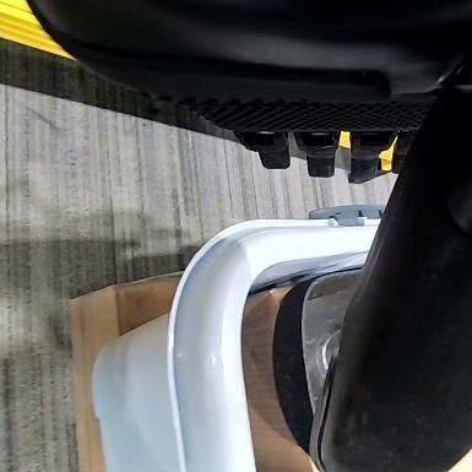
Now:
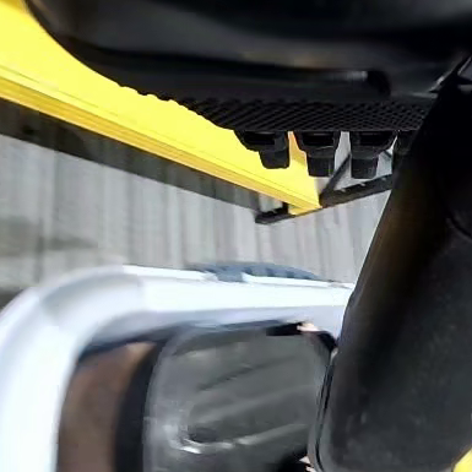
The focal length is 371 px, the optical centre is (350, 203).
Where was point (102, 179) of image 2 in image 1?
[216, 148]
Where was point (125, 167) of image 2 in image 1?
[234, 136]
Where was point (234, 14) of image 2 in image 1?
on the gripper
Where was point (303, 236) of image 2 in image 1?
hidden
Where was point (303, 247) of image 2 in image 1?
hidden
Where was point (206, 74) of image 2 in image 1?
on the gripper
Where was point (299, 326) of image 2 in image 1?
hidden
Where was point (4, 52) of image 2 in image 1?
hidden
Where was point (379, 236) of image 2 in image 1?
on the gripper
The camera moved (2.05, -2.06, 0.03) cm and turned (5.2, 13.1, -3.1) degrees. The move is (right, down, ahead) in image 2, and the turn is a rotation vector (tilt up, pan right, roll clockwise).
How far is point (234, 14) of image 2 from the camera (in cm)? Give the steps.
Same point in image 1: it moves with the camera, so can't triangulate
Depth by eye ≈ 5.0 cm
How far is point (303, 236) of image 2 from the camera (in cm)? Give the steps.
Same point in image 1: hidden, so can't triangulate
Depth by eye ≈ 117.9 cm
